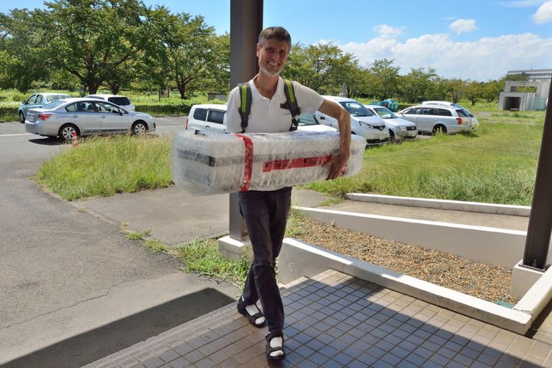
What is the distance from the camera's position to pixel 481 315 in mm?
3234

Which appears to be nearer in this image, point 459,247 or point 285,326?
point 285,326

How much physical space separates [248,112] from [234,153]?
356mm

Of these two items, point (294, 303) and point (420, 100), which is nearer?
point (294, 303)

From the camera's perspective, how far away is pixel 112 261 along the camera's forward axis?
16.6 ft

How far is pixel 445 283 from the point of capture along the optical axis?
4.39 metres

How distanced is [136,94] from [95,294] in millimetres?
49645

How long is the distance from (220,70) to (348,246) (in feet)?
115

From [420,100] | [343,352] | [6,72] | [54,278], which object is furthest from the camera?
[420,100]

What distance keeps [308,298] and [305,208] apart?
320cm

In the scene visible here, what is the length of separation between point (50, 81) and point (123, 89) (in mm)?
8487

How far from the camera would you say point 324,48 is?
1424 inches

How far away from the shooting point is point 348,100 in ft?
57.3

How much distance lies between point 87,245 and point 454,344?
4518mm

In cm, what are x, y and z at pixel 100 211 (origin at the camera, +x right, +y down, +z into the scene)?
(-292, 46, 708)

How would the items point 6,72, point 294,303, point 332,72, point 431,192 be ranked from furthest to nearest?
point 332,72
point 6,72
point 431,192
point 294,303

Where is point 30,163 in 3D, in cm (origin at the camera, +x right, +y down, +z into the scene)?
(-662, -56, 1149)

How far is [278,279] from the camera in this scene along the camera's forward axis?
4.63m

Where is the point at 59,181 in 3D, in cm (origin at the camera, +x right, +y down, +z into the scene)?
(-447, -6, 877)

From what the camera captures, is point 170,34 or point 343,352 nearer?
point 343,352

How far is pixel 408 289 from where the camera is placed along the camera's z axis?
3.64 metres

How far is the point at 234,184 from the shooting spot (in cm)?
247

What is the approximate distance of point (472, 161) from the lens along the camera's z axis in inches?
440
